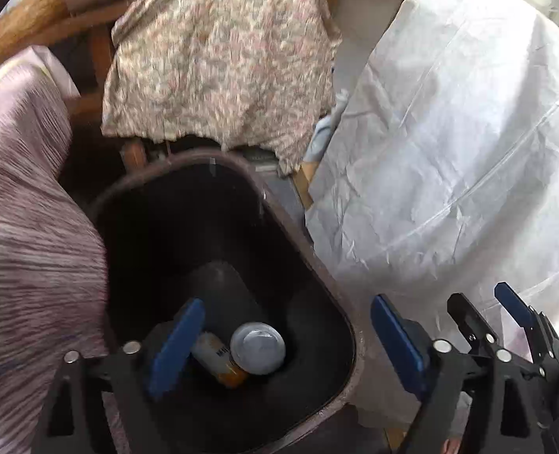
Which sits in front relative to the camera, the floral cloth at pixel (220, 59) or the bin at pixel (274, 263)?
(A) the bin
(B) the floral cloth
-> A
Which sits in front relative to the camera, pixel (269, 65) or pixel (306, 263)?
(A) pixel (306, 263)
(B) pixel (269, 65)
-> A
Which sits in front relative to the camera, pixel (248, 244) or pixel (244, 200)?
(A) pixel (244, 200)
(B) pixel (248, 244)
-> A
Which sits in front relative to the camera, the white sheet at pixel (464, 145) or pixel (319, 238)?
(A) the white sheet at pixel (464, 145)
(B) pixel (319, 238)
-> A
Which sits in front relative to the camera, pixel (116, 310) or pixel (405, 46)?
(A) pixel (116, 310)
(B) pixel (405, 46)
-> A
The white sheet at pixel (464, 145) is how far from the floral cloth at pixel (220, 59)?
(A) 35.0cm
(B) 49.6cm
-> B
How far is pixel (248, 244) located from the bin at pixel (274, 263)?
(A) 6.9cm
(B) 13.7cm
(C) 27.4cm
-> A
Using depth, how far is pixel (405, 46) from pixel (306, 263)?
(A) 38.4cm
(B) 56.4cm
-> A
